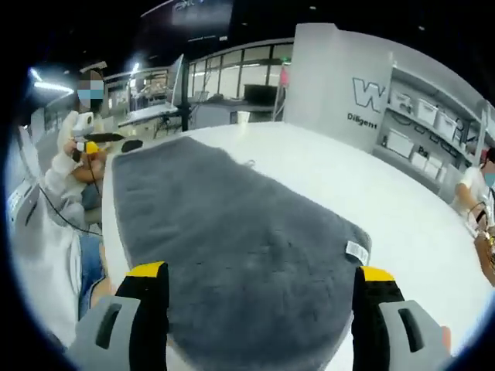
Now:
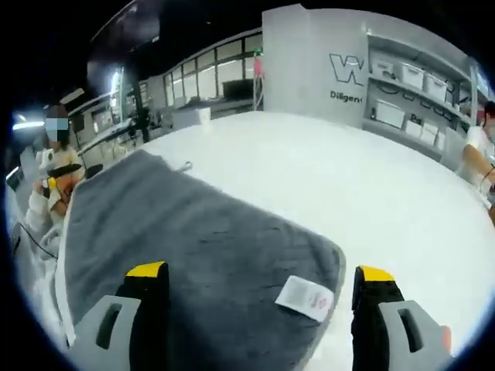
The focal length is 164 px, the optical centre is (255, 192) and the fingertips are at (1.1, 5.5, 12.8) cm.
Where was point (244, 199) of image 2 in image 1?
[305, 195]
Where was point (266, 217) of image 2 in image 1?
[323, 209]
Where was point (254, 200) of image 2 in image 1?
[311, 197]
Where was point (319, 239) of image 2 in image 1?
[358, 228]
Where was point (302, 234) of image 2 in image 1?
[348, 223]
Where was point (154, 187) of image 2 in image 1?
[225, 175]
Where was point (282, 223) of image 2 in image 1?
[335, 215]
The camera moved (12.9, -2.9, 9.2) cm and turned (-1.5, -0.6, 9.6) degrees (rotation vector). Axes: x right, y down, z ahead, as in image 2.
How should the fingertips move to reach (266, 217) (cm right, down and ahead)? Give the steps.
Same point in image 1: (323, 209)
Lens distortion: too large to triangulate
Depth ≈ 20.8 cm
Right of the camera = (x − centre x) × depth ÷ focal length = (266 − 255) × 20.8 ÷ 164 = 1.4 cm
Down from the camera = (y − centre y) × depth ÷ focal length = (217 − 192) × 20.8 ÷ 164 = 3.2 cm
Offset = (right, down, depth) − fingertips = (1.4, 3.2, 20.8) − (1.1, 5.5, 12.8) = (0.3, -2.3, 8.0) cm
Would closing now pinch that exact spot? no
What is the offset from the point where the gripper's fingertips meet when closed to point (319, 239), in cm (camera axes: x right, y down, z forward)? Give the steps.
Same point in image 1: (358, 228)
Lens distortion: too large to triangulate
Depth ≈ 17.3 cm
Right of the camera ≈ 7.3 cm
Down from the camera ≈ 5.5 cm
Offset = (right, down, depth) − fingertips = (7.3, 5.5, 17.3) − (1.1, 5.5, 12.8) = (6.2, 0.0, 4.5) cm
Would closing now pinch that exact spot? no
